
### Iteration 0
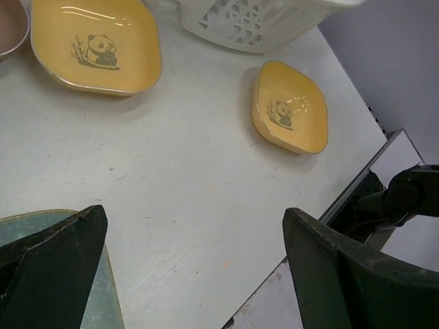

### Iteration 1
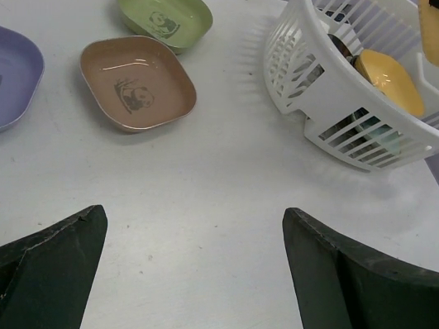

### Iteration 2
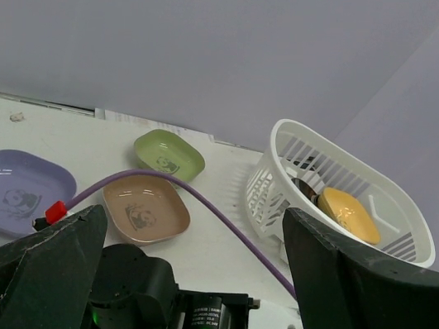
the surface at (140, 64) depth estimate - 71.2cm
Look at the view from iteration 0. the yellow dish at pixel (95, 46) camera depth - 39.1cm
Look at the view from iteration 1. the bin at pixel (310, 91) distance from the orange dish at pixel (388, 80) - 19.4cm
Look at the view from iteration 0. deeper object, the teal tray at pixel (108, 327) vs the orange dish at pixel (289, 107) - The orange dish
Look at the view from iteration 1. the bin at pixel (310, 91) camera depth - 49.9cm
